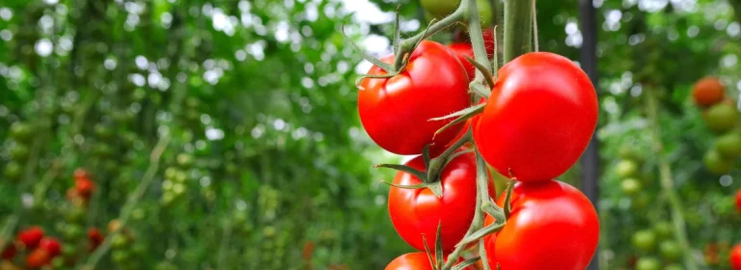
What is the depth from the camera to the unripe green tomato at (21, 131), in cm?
157.9
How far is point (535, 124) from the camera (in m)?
0.426
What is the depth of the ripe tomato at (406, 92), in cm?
50.0
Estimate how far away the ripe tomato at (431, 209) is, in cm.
48.9
